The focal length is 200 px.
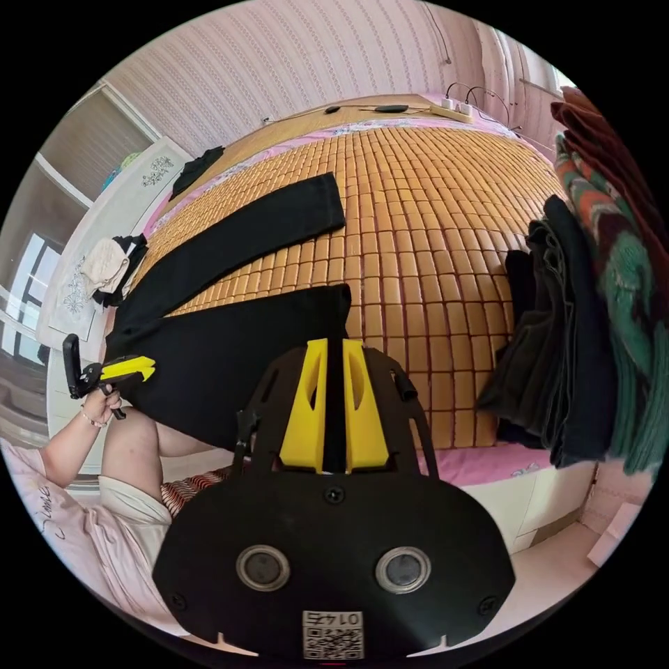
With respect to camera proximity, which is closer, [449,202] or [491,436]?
[491,436]

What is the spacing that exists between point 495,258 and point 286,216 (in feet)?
1.07

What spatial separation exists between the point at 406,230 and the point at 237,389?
0.30 metres

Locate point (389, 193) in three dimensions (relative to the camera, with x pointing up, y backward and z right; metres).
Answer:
(0.238, -0.258, 0.086)

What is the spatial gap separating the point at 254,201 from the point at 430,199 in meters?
0.37

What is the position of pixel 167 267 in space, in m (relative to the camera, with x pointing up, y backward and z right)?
(0.207, -0.407, -0.479)

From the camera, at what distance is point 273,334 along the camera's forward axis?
0.23 metres

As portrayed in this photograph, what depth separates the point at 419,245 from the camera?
215 millimetres

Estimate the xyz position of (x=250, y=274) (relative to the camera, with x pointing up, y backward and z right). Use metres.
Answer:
(0.105, -0.282, -0.136)

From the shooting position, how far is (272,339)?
22.7cm

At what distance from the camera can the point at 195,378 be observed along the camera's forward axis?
257 millimetres

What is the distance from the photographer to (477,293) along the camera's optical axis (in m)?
0.18

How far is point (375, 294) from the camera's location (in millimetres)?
213

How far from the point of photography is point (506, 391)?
0.12 m

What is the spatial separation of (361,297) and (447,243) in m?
0.13

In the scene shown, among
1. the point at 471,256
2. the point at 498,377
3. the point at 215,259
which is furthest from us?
the point at 215,259

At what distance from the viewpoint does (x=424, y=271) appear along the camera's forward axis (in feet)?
0.67

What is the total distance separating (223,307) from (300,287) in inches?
5.27

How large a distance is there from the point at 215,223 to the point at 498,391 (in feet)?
2.02

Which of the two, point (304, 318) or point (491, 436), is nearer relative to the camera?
point (491, 436)

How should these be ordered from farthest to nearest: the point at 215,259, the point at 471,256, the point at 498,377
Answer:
the point at 215,259
the point at 471,256
the point at 498,377

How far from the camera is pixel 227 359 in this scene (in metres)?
0.24

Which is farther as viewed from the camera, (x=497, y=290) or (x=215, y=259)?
(x=215, y=259)
